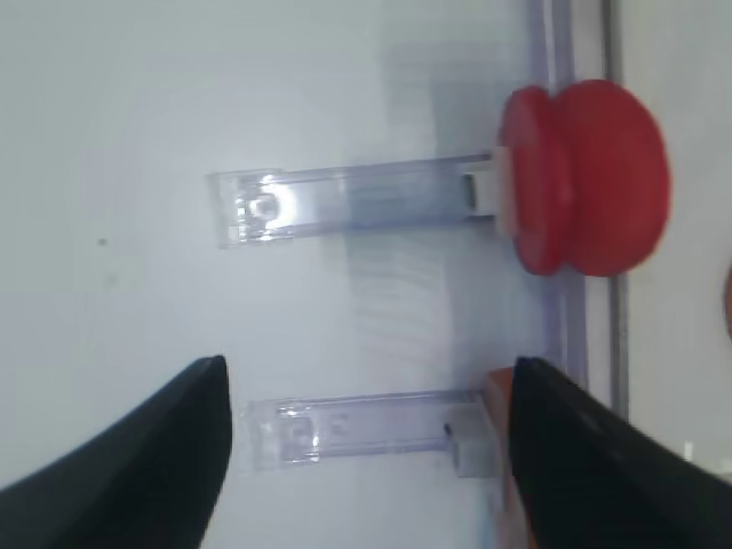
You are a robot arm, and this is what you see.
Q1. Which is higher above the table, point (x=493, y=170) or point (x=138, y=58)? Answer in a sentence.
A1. Point (x=493, y=170) is higher.

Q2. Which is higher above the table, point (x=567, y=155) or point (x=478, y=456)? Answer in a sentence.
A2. Point (x=567, y=155) is higher.

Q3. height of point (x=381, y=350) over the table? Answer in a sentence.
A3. It's 0.0 inches up.

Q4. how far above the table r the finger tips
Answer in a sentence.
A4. The tips are 7.0 inches up.

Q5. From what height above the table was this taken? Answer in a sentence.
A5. The camera is at 11.5 inches.

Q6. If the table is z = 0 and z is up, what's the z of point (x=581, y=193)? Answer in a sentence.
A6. Its height is 2.7 inches.

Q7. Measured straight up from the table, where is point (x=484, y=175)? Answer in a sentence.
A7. It's 1.6 inches up.

